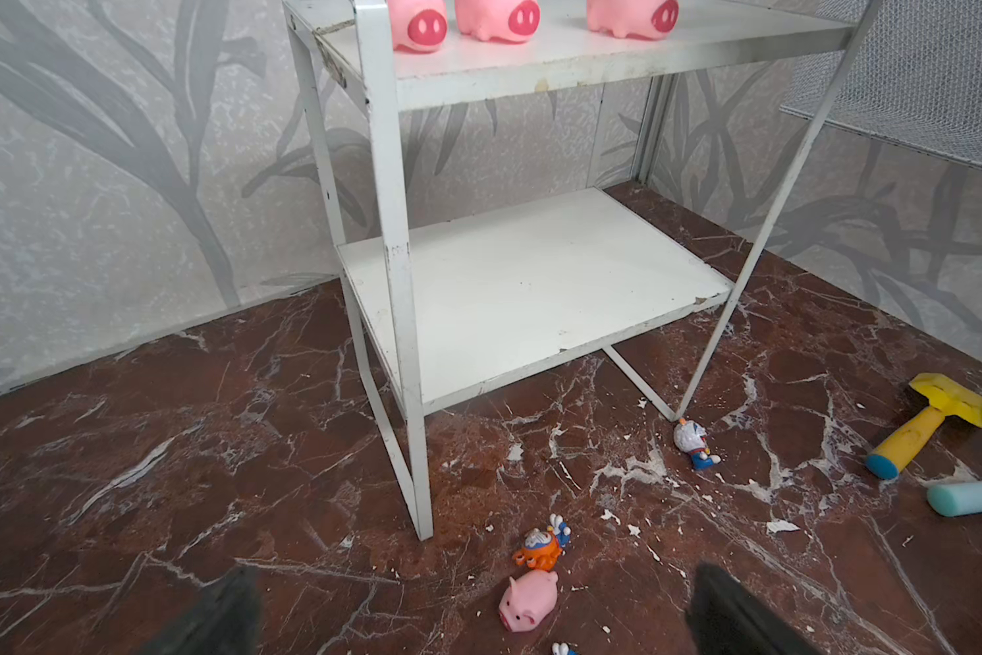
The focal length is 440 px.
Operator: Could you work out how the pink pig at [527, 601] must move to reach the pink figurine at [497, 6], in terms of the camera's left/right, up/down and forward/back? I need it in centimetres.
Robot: Left by 2.9 centimeters, up by 31.9 centimeters, back by 13.2 centimeters
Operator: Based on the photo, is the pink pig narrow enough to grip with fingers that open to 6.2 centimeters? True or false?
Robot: True
